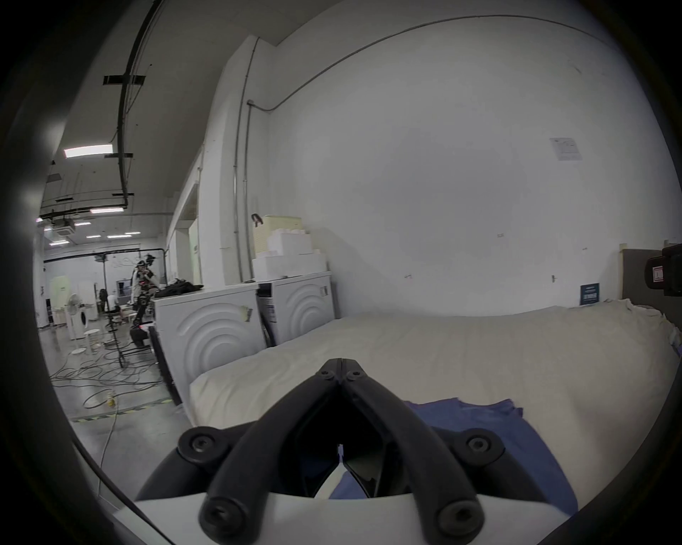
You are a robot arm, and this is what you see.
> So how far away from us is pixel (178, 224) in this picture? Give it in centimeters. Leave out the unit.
339.6
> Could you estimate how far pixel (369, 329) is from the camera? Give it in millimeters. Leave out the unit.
1087
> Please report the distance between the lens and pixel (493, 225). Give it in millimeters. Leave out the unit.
948
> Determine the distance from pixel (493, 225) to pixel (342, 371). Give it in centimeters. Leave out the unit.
127.9
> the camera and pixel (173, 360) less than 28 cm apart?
no
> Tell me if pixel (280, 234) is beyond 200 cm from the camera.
no
